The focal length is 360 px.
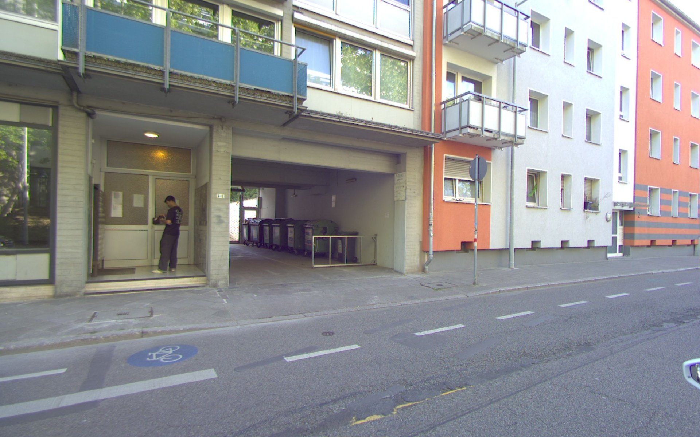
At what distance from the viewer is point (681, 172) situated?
65.7 ft

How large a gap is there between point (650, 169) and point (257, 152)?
1966cm

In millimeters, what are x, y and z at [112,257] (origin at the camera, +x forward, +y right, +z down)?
(8843, -5928, 869)

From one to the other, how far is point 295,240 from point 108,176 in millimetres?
7232

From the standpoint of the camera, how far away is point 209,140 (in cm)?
759

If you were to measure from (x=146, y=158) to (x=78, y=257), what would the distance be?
11.3 feet

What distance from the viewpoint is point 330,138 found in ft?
29.9

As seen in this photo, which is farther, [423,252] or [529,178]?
[529,178]

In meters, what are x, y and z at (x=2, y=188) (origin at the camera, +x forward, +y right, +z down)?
(15.71, -15.33, -1.36)

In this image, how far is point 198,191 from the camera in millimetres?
9845

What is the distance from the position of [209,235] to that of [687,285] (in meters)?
12.1

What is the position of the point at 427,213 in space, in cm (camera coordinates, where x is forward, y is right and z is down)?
(1047, 218, -20)

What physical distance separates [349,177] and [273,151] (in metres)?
4.69

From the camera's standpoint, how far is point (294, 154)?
9.15 meters

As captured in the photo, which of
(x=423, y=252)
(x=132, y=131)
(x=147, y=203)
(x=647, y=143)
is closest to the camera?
(x=132, y=131)

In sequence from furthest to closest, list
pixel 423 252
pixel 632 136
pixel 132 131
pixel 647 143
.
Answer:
pixel 647 143 > pixel 632 136 > pixel 423 252 > pixel 132 131

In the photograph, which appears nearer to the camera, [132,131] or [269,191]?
[132,131]

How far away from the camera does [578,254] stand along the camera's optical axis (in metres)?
15.0

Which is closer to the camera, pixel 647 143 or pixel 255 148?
pixel 255 148

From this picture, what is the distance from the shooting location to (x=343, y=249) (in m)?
12.5

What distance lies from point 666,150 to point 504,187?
13.4m

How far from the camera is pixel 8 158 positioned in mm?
12806

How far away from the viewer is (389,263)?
439 inches
